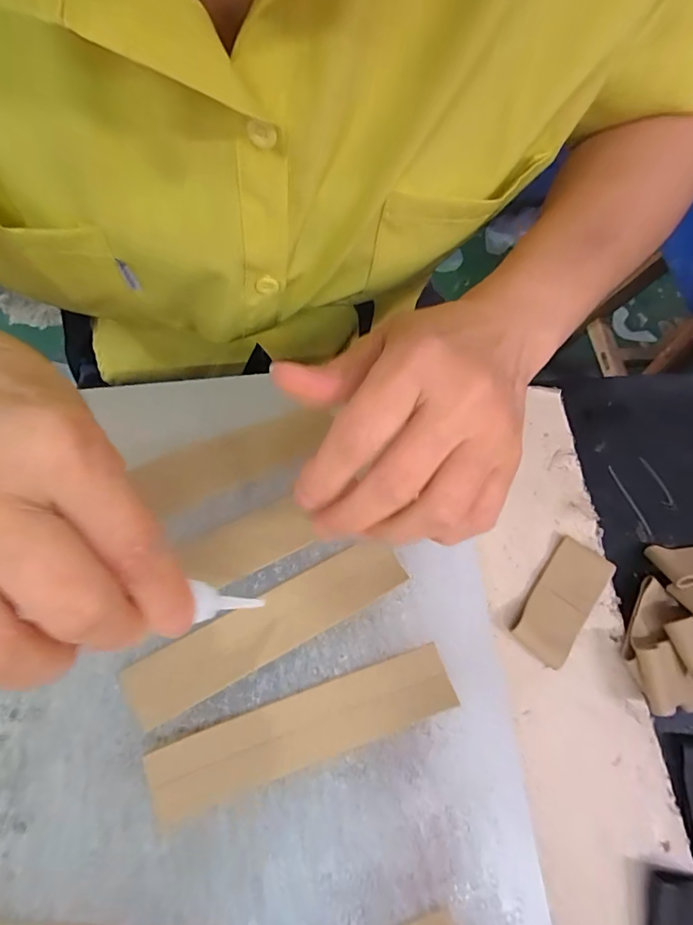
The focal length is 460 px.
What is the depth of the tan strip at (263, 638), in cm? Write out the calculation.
Opposite edges: (130, 704), (393, 554)
Physical size ≈ 13.6 cm
Apparent size = √((393 - 130)² + (704 - 554)²) = 303 px
Depth = focal length · physical size / apparent size = 460 · 13.6 / 303 = 20.6 cm
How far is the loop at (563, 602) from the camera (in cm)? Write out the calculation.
Opposite edges: (589, 549), (531, 654)
Physical size ≈ 6.0 cm
Apparent size = √((589 - 531)² + (654 - 549)²) = 120 px
Depth = focal length · physical size / apparent size = 460 · 6.0 / 120 = 23.0 cm
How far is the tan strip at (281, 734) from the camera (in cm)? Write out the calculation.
Opposite edges: (152, 792), (446, 671)
Physical size ≈ 13.3 cm
Apparent size = √((446 - 152)² + (792 - 671)²) = 318 px
Depth = focal length · physical size / apparent size = 460 · 13.3 / 318 = 19.2 cm
